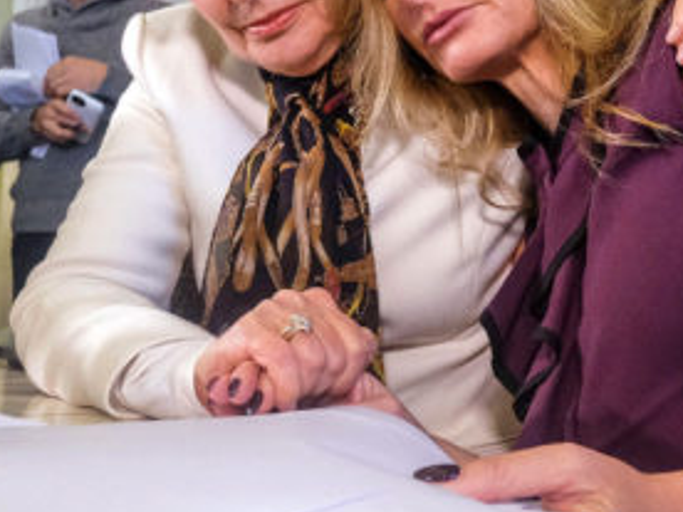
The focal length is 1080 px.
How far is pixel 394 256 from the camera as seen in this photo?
3.79ft

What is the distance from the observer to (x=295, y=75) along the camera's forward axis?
1.24 m

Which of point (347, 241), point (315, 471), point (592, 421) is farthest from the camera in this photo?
point (347, 241)

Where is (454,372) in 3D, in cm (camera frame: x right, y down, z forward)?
(12, 12, 116)

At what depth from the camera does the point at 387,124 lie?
1215 mm

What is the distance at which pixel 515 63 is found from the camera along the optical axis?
1.09 metres

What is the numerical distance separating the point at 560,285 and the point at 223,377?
277 mm

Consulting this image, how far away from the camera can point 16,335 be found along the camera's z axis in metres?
1.19

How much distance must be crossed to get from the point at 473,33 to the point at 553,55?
0.28ft

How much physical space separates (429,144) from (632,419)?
519mm

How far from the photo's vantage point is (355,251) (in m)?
1.11

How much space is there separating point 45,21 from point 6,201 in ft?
4.73

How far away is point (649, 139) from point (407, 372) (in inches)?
17.2

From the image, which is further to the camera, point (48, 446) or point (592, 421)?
point (592, 421)

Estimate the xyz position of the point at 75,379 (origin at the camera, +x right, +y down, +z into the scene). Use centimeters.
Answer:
(-23, 11, 98)

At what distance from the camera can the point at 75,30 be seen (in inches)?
136

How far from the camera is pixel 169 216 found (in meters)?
1.25

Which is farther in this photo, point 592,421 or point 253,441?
point 592,421

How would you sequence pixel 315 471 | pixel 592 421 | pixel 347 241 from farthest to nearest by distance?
pixel 347 241 > pixel 592 421 > pixel 315 471

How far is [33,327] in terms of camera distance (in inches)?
43.6

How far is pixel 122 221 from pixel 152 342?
1.04 ft

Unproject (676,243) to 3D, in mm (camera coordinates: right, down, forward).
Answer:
(232, -8, 734)

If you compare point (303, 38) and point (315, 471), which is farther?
point (303, 38)
